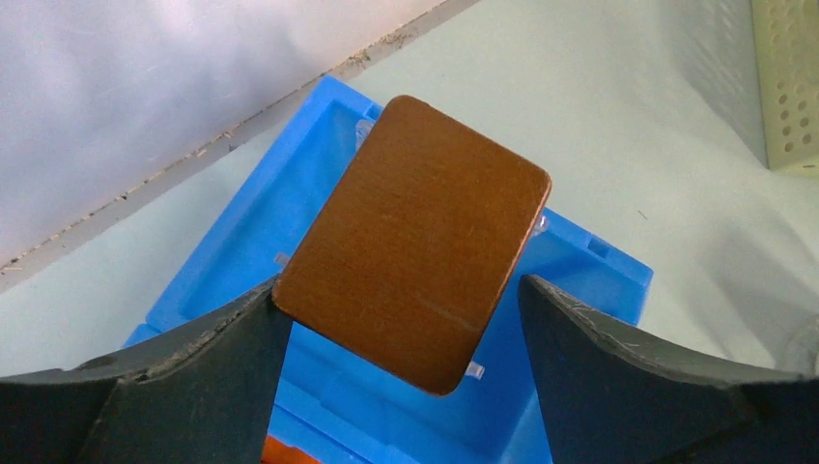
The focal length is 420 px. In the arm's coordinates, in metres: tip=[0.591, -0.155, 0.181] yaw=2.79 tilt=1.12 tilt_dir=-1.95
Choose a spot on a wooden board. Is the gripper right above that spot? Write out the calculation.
Wooden board: at (393, 279)
Going straight down, the gripper lands at: (408, 285)
Error right in the image ≈ -0.007 m
Error up in the image ≈ -0.002 m
Image right, in the arm's axes = (cos(yaw), sin(yaw)) = (cos(2.79), sin(2.79)) = (-0.939, 0.344)
Image up, in the arm's axes = (-sin(yaw), cos(yaw)) = (-0.344, -0.939)
Move = error right · image right + error up · image up = -0.007 · (-0.939, 0.344) + (-0.002) · (-0.344, -0.939) = (0.007, -0.001) m
Goal = tip + move = (0.591, -0.155) + (0.007, -0.001) = (0.598, -0.156) m
Length of the move = √(0.007² + (-0.001)²) = 0.007 m
Lined up (within 0.02 m)? 0.007 < 0.02, so yes
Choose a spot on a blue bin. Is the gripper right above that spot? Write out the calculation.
Blue bin: at (353, 430)
Going straight down, the gripper lands at: (408, 285)
Error right in the image ≈ -0.022 m
Error up in the image ≈ -0.059 m
Image right, in the arm's axes = (cos(yaw), sin(yaw)) = (cos(2.79), sin(2.79)) = (-0.939, 0.344)
Image up, in the arm's axes = (-sin(yaw), cos(yaw)) = (-0.344, -0.939)
Move = error right · image right + error up · image up = -0.022 · (-0.939, 0.344) + (-0.059) · (-0.344, -0.939) = (0.041, 0.048) m
Goal = tip + move = (0.591, -0.155) + (0.041, 0.048) = (0.632, -0.107) m
Length of the move = √(0.041² + 0.048²) = 0.063 m
Lined up (within 0.02 m)? 0.063 ≥ 0.02, so no
